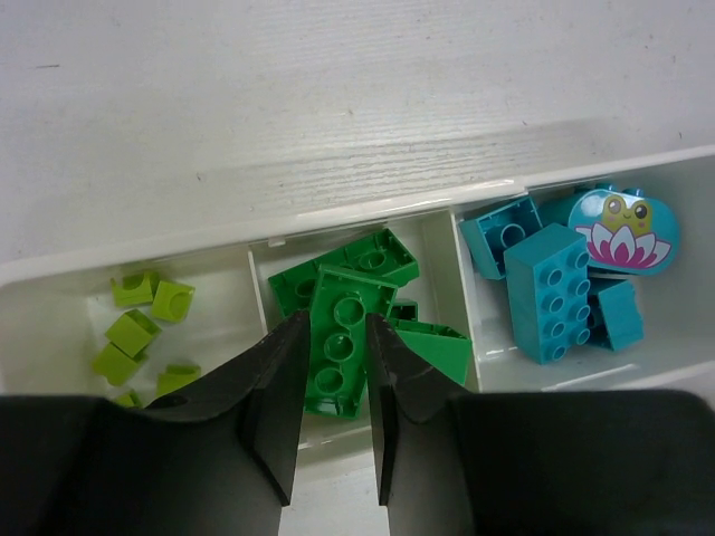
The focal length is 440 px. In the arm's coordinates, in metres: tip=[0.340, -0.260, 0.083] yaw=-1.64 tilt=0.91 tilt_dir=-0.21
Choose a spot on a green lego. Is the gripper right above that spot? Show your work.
Green lego: at (349, 295)
Spot straight below the gripper: (333, 315)
Error right in the image ≈ 0.006 m
Error up in the image ≈ 0.007 m
Image right, in the arm's axes = (cos(yaw), sin(yaw)) = (cos(-1.64), sin(-1.64)) = (-0.069, -0.998)
Image up, in the arm's axes = (-sin(yaw), cos(yaw)) = (0.998, -0.069)
Move = error right × image right + error up × image up = 0.006 × (-0.069, -0.998) + 0.007 × (0.998, -0.069) = (0.007, -0.006) m
Goal = tip + move = (0.340, -0.260) + (0.007, -0.006) = (0.347, -0.266) m
Length of the move = √(0.007² + (-0.006)²) = 0.009 m
Lined up (within 0.02 m)? 0.009 < 0.02, so yes
